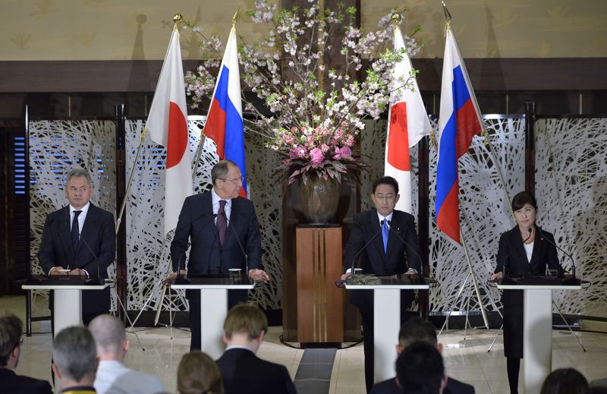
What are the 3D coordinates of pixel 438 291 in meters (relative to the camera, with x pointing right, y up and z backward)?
(1.20, -0.85, -15.43)

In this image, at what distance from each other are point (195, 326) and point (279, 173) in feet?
17.2

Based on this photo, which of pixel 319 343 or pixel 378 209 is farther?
pixel 319 343

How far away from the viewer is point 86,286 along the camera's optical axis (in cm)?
914

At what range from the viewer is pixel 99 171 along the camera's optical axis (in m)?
15.6

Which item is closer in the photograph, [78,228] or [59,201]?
[78,228]

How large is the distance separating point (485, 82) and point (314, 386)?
5.10 m

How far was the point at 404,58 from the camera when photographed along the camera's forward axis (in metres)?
13.9

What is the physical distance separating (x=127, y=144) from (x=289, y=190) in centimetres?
177

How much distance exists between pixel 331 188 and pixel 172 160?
1.40 m

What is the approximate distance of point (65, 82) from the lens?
16.0 meters

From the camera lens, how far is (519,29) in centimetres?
1585

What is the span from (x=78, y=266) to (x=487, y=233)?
5515 mm

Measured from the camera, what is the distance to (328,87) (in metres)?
14.8

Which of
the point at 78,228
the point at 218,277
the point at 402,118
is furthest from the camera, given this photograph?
the point at 402,118

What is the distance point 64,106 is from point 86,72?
485mm

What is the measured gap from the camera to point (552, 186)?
1535 centimetres

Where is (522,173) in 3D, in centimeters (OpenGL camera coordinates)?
(193, 21, -1528)

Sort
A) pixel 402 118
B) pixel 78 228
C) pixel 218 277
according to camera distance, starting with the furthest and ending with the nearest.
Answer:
pixel 402 118 → pixel 78 228 → pixel 218 277

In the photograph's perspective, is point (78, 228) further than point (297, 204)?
No

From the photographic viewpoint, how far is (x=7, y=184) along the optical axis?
19594 mm

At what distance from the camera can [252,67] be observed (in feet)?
47.2

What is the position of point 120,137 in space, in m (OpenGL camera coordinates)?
(-1.62, 0.53, -15.29)
